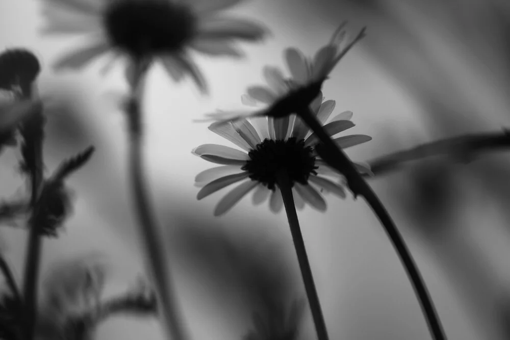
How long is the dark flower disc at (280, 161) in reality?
0.016 meters

